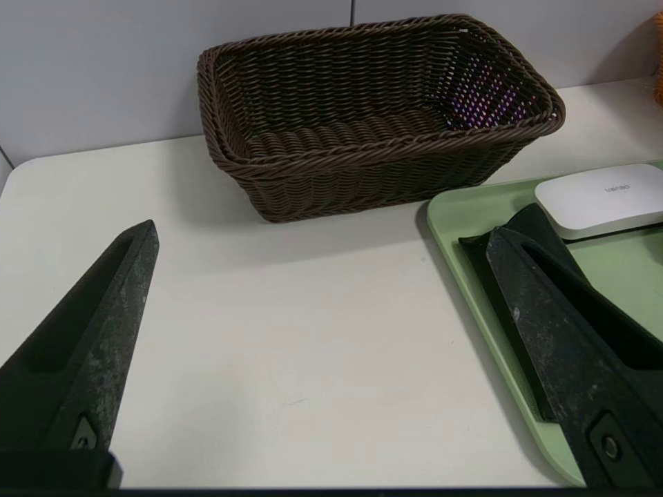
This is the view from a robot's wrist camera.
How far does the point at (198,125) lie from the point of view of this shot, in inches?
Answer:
20.0in, roughly.
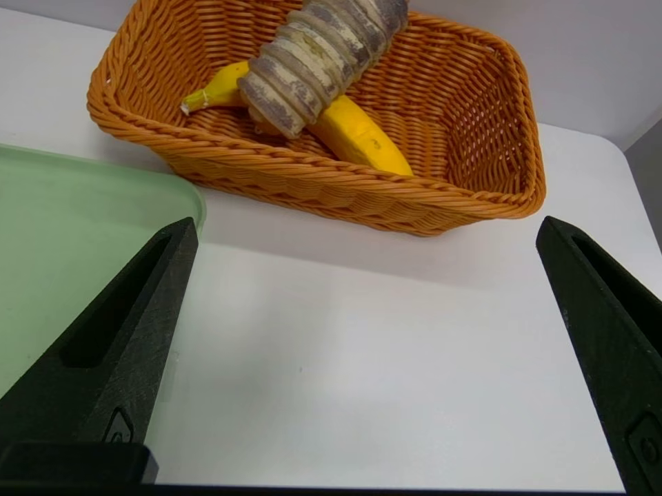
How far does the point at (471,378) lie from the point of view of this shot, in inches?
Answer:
12.1in, roughly.
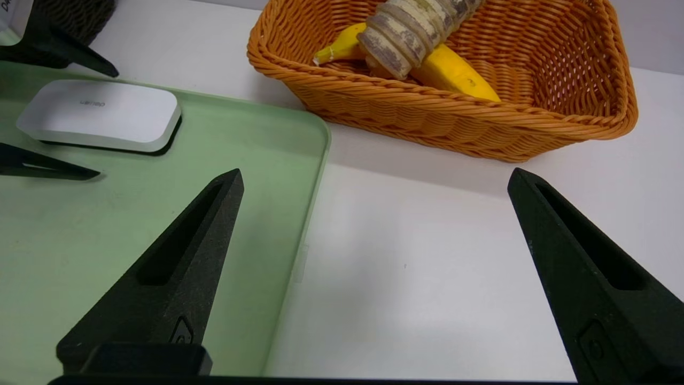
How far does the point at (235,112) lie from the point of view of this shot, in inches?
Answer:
13.4in, roughly.
